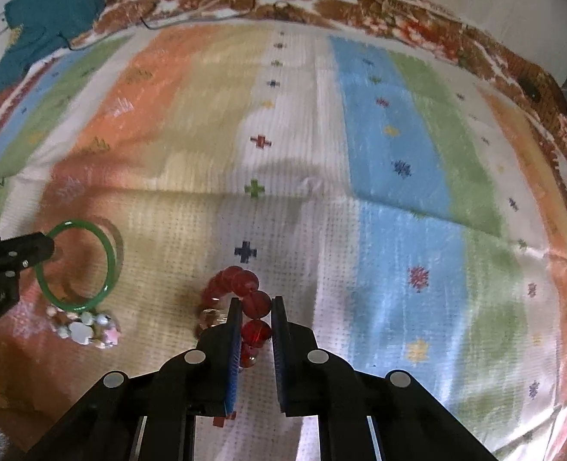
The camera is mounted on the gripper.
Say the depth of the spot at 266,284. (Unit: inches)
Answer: 7.1 in
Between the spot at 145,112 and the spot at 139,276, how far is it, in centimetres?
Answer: 19.8 cm
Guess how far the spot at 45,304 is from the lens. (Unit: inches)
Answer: 5.9 in
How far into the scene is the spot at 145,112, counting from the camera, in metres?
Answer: 0.257 m
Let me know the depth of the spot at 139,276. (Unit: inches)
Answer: 6.9 in
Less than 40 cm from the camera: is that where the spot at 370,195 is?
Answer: yes
